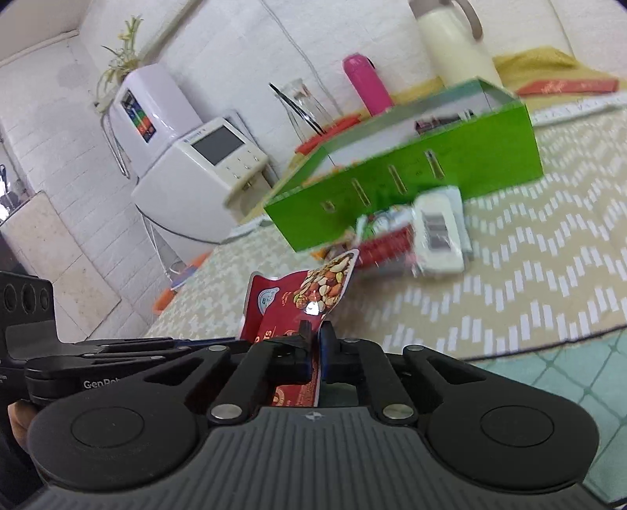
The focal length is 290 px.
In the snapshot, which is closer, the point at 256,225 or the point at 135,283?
the point at 256,225

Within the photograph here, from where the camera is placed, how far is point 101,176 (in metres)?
0.893

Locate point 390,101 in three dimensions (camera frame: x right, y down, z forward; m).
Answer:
(0.177, -0.360, 0.601)

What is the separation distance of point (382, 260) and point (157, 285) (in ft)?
3.487

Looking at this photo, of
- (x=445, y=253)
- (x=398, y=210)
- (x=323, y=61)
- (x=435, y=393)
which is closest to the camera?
(x=435, y=393)

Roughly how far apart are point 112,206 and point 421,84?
3.672 feet

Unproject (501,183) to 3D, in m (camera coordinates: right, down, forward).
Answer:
(0.160, -0.062, 0.209)

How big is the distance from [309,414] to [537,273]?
6.23 inches

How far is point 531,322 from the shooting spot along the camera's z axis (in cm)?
11.9

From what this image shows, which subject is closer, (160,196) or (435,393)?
(435,393)

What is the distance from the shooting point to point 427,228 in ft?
0.590

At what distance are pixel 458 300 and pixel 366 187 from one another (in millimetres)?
138

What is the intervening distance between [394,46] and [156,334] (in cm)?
79.6

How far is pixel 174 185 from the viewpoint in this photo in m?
0.796

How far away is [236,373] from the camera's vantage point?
0.072 meters

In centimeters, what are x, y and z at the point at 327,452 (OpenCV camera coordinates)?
(0.2, 3.6, 4.4)

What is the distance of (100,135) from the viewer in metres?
0.891

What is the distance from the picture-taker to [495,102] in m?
0.274

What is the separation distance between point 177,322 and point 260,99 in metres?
0.689

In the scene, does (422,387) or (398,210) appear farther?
(398,210)

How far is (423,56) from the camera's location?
1.814 ft

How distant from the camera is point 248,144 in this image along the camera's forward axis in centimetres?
85.1

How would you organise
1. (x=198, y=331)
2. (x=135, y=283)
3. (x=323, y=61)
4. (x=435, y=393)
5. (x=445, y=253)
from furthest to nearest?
(x=135, y=283), (x=323, y=61), (x=198, y=331), (x=445, y=253), (x=435, y=393)
